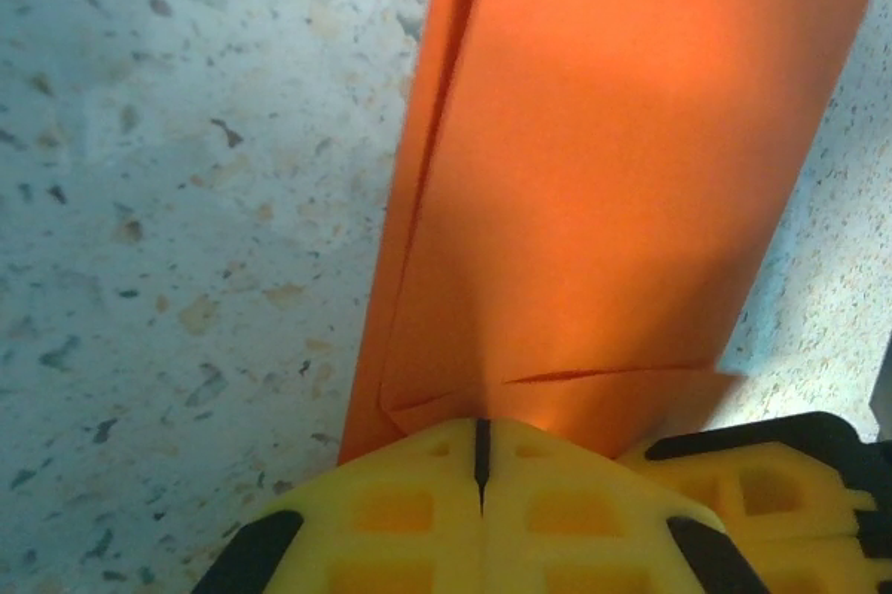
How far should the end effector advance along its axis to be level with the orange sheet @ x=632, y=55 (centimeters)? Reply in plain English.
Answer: The remaining forward travel before the fingers are even with the orange sheet @ x=632, y=55 is 2 cm.
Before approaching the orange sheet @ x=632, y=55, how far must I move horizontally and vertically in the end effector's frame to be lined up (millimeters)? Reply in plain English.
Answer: The alignment correction needed for the orange sheet @ x=632, y=55 in gripper coordinates is 21 mm right and 58 mm up.
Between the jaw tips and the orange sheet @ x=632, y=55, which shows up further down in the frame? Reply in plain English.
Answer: In the frame, the jaw tips appear further down.
